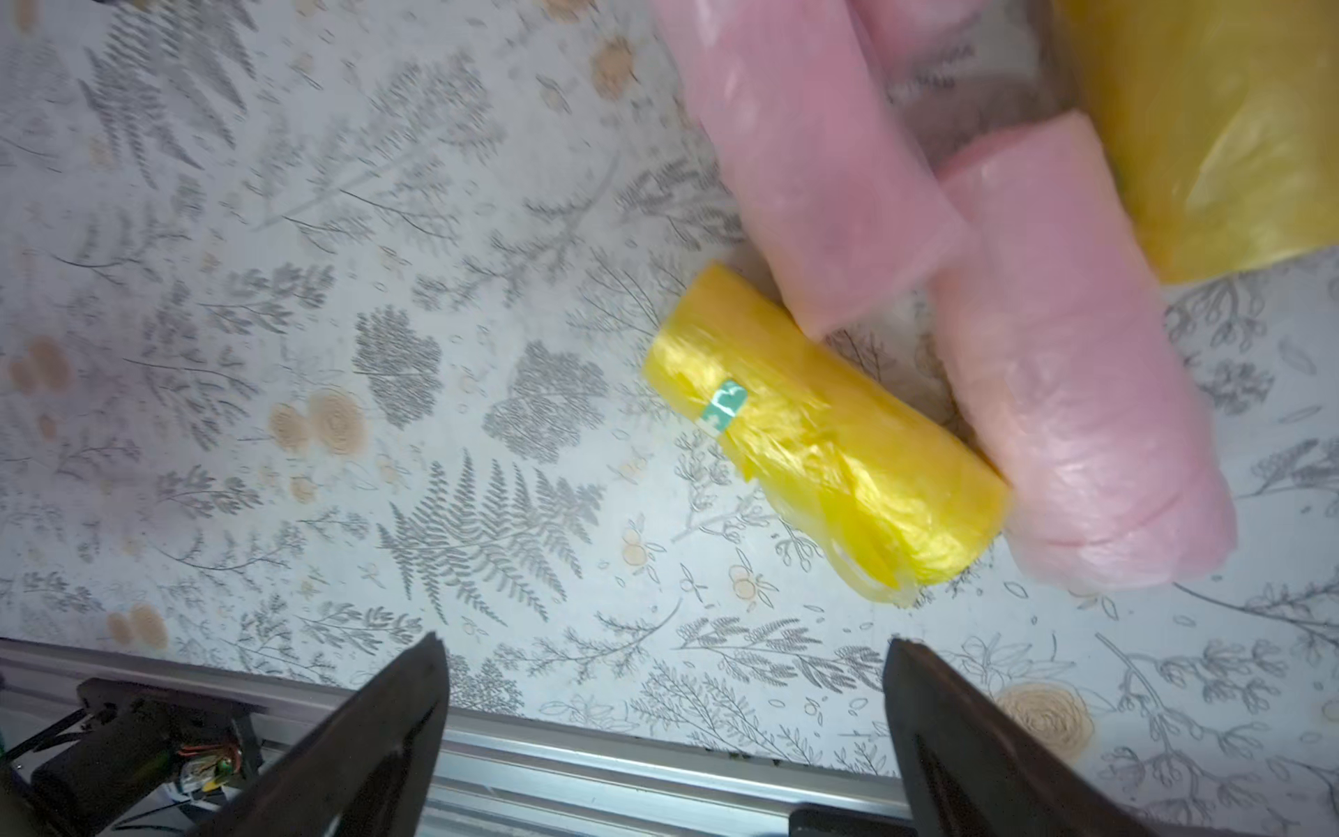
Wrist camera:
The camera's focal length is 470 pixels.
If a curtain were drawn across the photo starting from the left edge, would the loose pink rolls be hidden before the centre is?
No
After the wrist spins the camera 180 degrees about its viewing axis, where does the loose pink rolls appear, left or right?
Left
